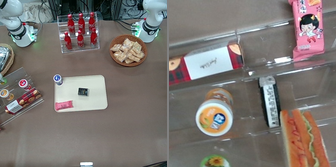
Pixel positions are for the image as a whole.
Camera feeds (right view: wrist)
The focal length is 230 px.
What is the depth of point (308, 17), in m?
0.394
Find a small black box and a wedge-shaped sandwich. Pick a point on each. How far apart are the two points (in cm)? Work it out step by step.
Small black box: at (268, 101), depth ≈ 35.9 cm
Wedge-shaped sandwich: at (305, 150), depth ≈ 29.6 cm
Offset in the image plane ≈ 7.3 cm
Depth offset = 35.9 − 29.6 = 6.3 cm
Straight-line distance = √(offset in the image plane² + depth offset²) = √(7.3² + 6.3²) = 9.6 cm
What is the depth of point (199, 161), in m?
0.384
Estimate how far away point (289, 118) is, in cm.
34.0
